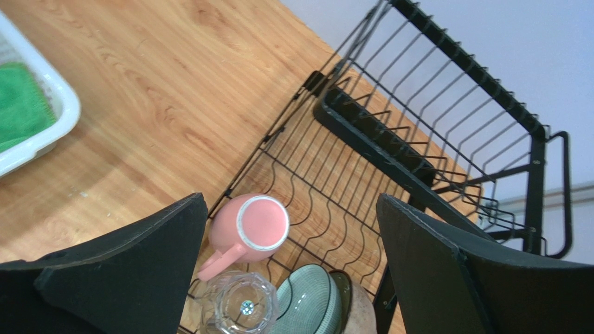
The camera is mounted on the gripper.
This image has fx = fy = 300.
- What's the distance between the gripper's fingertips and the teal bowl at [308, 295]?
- Approximately 28.7 cm.
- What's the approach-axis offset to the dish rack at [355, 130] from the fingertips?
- 9.1 cm forward.
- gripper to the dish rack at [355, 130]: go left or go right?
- Right, judging by the image.
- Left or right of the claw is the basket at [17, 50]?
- Left, that's it.
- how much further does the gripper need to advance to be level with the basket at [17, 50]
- I'd say 19.1 cm.
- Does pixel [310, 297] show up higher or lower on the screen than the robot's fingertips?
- Pixel [310, 297] is lower in the photo.
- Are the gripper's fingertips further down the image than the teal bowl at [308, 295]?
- No.
